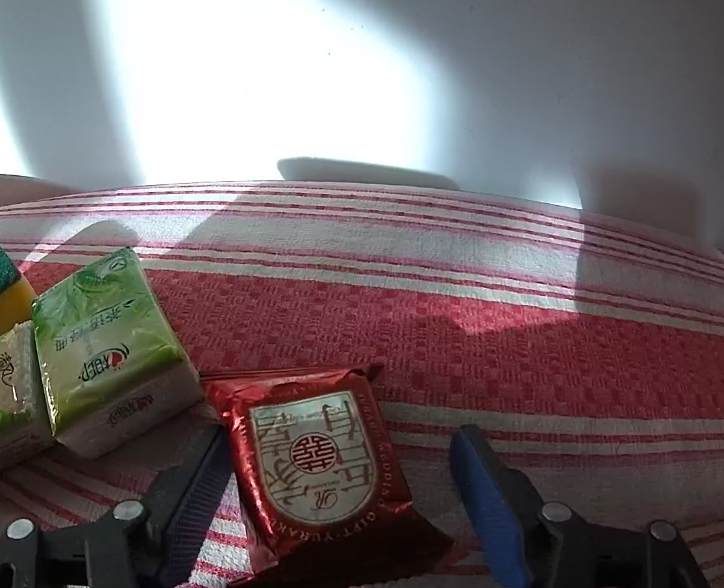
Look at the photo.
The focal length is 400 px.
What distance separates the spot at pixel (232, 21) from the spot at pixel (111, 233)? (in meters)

About 0.127 m.

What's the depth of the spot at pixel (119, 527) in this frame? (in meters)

Close to 0.056 m.

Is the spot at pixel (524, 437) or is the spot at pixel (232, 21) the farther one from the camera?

That's the spot at pixel (232, 21).

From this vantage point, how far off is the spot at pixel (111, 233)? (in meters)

It's 0.184 m away.

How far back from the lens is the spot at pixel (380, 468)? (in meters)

0.083 m from the camera.

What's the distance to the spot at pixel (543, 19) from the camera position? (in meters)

The depth is 0.139 m.

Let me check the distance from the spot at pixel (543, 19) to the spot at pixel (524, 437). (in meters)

Looks like 0.177 m.

